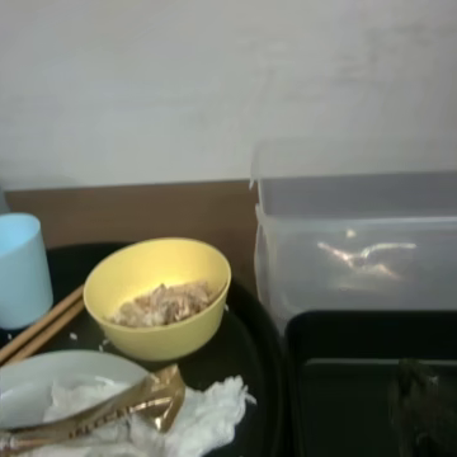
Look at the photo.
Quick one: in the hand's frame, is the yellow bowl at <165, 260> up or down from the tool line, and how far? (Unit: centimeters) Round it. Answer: down: 12
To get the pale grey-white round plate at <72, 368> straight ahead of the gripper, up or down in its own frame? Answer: down
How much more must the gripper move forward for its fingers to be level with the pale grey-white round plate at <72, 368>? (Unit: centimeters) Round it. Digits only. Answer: 16
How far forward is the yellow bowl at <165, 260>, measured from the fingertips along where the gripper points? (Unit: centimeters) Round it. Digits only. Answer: 27
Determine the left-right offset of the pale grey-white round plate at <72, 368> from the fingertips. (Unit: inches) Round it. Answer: left: 3
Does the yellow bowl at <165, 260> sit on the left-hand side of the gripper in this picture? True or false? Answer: True
